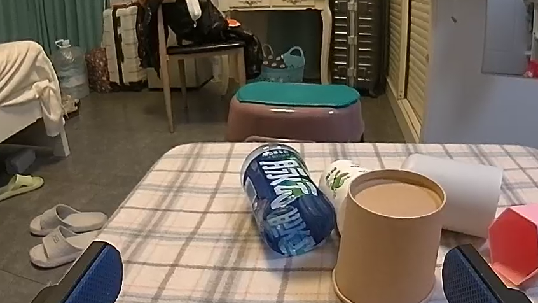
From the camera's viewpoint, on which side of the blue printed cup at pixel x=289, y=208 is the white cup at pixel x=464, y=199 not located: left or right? left
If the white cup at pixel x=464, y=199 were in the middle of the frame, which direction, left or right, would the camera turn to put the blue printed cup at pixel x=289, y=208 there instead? left
